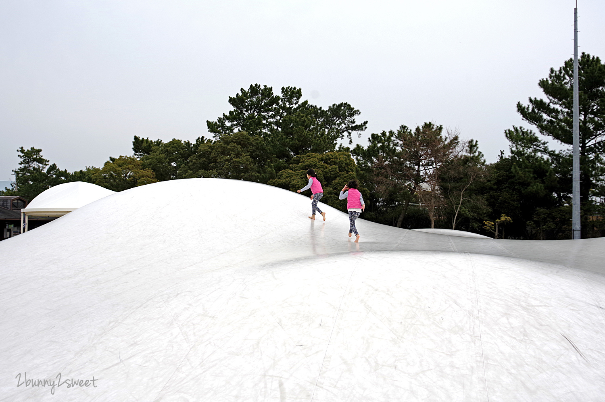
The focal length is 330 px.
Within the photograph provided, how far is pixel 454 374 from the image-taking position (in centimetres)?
294

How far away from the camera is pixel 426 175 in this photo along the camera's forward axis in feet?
88.2

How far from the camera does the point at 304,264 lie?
16.3 ft

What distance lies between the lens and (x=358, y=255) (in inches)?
207

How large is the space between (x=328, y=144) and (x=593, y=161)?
66.4 feet

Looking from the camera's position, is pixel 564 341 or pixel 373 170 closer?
pixel 564 341

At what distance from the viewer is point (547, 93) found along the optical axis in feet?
80.2

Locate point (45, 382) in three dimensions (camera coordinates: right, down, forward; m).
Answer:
(-2.49, 1.75, 3.17)

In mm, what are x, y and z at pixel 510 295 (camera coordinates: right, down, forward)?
(2492, 1134, 3920)

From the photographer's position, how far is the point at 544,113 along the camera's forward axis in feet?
81.8

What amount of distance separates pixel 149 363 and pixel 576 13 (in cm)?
1848

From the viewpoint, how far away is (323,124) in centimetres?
4628

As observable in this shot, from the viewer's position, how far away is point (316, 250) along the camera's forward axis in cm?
617

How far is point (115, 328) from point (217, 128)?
39956mm

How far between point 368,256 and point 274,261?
1.52 meters

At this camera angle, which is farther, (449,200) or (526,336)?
(449,200)

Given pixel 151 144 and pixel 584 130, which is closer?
pixel 584 130

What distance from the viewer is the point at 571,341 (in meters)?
3.27

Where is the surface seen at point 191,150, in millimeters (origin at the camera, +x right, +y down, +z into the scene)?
(-13290, -6078, 39188)

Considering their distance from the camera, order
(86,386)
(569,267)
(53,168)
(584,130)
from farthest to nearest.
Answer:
1. (53,168)
2. (584,130)
3. (569,267)
4. (86,386)

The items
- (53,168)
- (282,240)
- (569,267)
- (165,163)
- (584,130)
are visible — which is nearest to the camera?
(569,267)

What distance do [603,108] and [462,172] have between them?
9.33m

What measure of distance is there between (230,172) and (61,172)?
35174mm
